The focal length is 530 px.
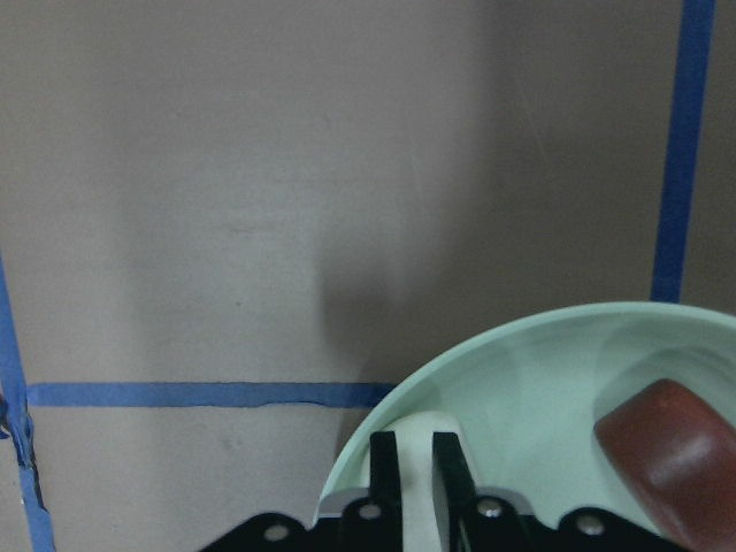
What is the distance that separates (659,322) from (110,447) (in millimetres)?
200

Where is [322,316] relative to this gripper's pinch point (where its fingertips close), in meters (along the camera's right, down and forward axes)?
(-0.030, -0.044, 0.029)

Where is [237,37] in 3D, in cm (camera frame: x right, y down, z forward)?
(-4.2, -7.6, 16.8)

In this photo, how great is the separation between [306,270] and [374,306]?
27 millimetres

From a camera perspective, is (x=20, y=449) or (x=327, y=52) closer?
(x=327, y=52)

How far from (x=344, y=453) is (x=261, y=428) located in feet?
0.155

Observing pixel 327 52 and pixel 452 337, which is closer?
pixel 327 52

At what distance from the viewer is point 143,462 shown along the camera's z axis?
206 mm

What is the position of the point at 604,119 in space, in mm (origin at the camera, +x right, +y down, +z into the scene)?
(74, -51, 170)

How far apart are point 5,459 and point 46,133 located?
0.418 ft

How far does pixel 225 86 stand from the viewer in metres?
0.172

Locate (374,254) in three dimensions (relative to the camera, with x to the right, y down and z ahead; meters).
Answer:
(0.001, -0.008, 0.183)

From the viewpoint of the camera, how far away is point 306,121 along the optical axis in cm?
17.3

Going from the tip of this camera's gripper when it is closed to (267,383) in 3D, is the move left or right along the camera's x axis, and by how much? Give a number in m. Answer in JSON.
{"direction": "left", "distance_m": 0.050}

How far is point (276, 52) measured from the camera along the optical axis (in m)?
0.169

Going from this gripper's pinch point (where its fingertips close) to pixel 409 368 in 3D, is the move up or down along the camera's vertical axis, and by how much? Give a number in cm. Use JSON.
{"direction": "up", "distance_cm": 2.5}

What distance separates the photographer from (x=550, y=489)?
19.5cm

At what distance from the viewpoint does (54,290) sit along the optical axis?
19.1cm

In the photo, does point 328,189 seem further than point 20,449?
No

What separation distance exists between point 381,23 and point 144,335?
13.4 cm

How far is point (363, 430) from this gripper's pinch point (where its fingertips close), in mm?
18

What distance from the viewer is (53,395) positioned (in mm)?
200

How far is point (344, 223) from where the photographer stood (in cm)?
18.1

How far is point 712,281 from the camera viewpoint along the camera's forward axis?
0.594 ft

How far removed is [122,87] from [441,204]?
0.363 ft
